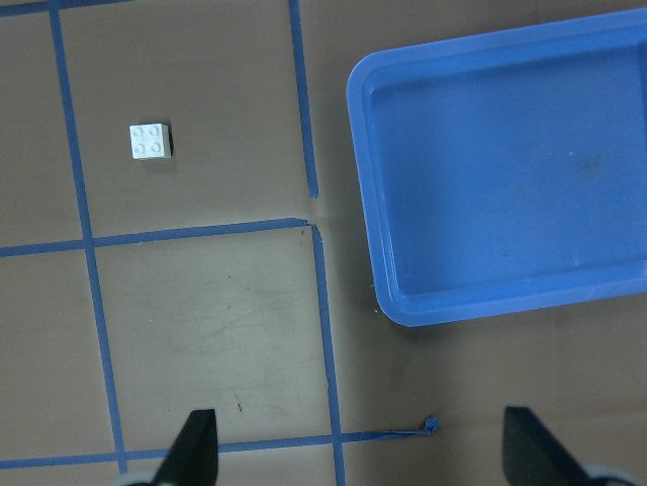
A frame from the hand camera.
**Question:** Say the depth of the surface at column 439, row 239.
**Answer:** 0.486 metres

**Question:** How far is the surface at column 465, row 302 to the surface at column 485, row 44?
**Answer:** 0.246 metres

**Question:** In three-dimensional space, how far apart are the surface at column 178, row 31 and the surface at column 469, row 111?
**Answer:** 0.304 metres

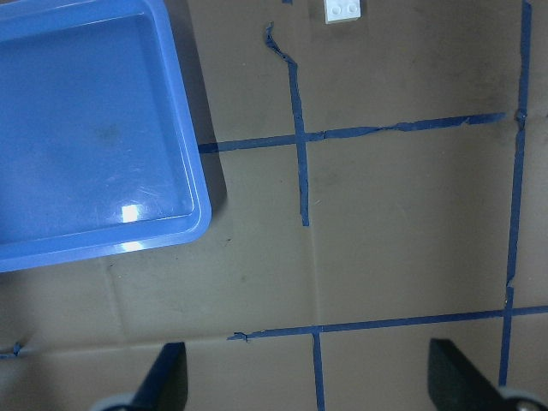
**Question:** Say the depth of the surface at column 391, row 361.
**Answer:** 0.511 metres

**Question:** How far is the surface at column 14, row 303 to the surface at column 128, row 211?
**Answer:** 0.202 metres

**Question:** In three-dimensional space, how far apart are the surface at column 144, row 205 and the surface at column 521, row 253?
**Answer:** 0.446 metres

